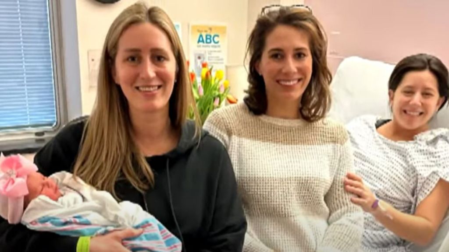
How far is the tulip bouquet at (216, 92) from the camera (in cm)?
215.2
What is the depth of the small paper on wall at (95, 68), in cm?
218.2
